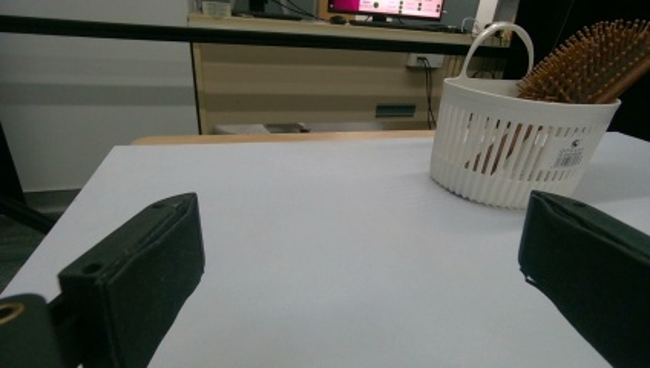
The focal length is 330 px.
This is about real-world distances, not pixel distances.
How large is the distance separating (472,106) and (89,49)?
1.320 meters

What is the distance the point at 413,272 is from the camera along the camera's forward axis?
223 millimetres

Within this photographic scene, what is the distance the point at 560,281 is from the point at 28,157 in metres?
1.602

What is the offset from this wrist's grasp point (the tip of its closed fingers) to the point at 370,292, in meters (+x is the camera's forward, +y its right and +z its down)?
(0.091, 0.018, 0.059)

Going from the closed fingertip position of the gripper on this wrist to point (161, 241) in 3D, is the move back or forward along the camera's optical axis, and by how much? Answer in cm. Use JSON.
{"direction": "back", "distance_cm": 4.4}

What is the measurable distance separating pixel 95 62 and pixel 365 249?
1.319 m

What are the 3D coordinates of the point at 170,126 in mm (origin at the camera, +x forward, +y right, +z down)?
(1321, -616, -230)

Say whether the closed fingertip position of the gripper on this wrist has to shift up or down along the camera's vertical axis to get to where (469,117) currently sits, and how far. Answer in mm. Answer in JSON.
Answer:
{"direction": "up", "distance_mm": 67}

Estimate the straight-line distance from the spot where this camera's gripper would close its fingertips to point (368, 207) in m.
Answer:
0.185

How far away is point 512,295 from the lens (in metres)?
0.210

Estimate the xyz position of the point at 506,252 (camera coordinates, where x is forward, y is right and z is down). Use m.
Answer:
(0.250, 0.137, 0.051)

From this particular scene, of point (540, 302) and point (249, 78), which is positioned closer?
point (540, 302)

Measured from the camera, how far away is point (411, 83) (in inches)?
62.05

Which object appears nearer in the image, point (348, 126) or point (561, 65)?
point (561, 65)

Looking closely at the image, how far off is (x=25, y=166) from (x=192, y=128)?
599 millimetres

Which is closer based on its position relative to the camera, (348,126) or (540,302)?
(540,302)

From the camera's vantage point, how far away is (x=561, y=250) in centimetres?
7.8

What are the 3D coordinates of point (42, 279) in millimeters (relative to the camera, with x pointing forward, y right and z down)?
(194, -167, 56)

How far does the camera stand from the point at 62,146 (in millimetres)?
1221

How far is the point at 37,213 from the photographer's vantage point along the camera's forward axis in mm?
1049

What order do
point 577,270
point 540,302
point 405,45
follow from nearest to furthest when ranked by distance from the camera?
point 577,270 → point 540,302 → point 405,45

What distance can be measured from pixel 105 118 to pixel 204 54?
1.444ft

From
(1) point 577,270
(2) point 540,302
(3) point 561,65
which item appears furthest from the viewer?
(3) point 561,65

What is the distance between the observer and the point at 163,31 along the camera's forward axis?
3.011 ft

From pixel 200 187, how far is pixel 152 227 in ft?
0.826

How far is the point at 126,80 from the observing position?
1204 millimetres

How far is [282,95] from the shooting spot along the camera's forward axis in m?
1.427
